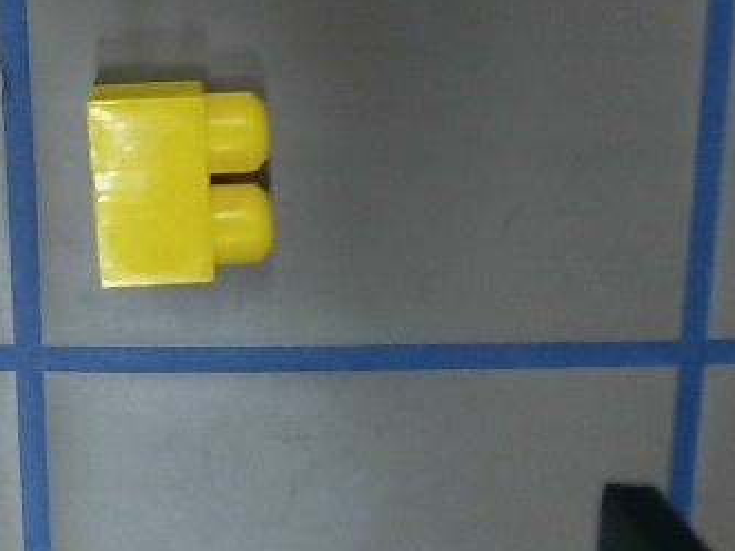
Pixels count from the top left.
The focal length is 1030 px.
(1) Is the gripper to the left of the yellow block @ (158, 136) in the image? (yes/no)
Solution: No
(2) Please estimate how far the yellow block @ (158, 136) lies ahead of the gripper tips along its pointing axis. (in inches) No need to be exact. Leave out the unit.
Solution: 7
